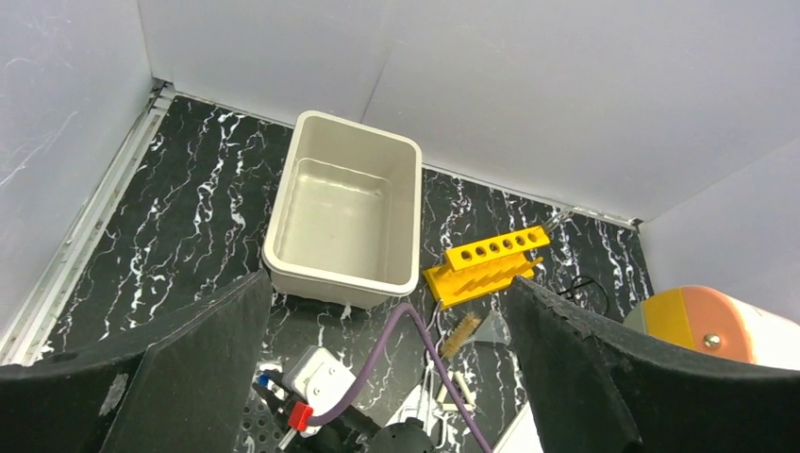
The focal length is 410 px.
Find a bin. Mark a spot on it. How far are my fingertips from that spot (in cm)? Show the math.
Where the fingertips would meet: at (386, 279), depth ~ 14.9 cm
Bin: at (344, 217), depth ~ 74.9 cm
Ahead = object depth - fingertip depth = 74.9 - 14.9 = 60.0 cm
Right of the fingertips ~ -8.5 cm
Down from the fingertips ~ -4.1 cm
Distance = sqrt(ahead**2 + right**2 + down**2) = sqrt(60.0**2 + (-8.5)**2 + (-4.1)**2) = 60.7 cm
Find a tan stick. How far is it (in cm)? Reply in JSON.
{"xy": [460, 332], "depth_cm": 69.8}
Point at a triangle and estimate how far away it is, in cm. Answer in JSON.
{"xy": [491, 327], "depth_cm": 74.2}
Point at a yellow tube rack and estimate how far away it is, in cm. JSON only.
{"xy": [486, 264], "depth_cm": 74.8}
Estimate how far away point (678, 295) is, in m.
0.708
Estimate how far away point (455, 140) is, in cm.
86.0
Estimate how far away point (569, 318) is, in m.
0.098
